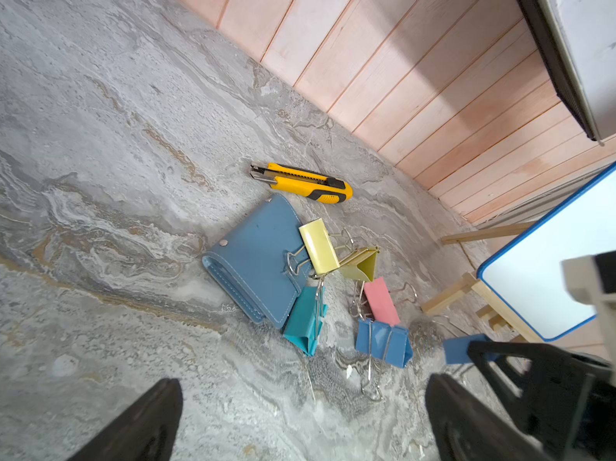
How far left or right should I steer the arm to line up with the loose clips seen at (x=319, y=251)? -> 0.6 in right
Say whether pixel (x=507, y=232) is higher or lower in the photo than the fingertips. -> higher
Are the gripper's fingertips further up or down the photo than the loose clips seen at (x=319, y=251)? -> down
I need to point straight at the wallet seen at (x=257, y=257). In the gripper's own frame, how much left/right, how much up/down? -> 1.5 in left, 0.8 in down
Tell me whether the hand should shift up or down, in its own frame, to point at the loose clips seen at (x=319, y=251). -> down
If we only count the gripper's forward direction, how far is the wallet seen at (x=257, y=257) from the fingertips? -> ~4.7 in
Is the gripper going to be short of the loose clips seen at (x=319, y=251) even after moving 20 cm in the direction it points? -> no
